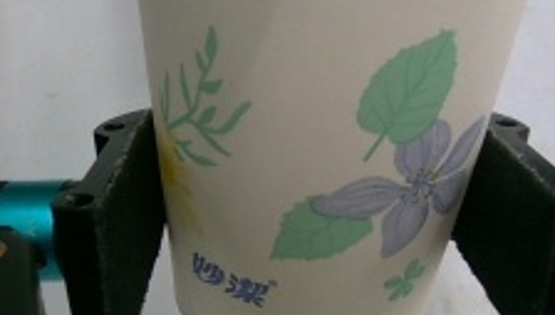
Between the held paper cup near (333, 130) and the surface at (130, 28), the more distant from the lens is the surface at (130, 28).
Seen from the camera, the surface at (511, 169) lies at a depth of 86 millimetres.
In the real scene, the held paper cup near (333, 130) and the surface at (130, 28) are separated by 164 millimetres, point to point.
The range from the camera to the surface at (519, 184) is 84 millimetres.
The distance from the camera to the surface at (471, 78) is 76 millimetres.
Measured in 3D, the distance from the surface at (308, 3) to the surface at (246, 301) is 51 millimetres.
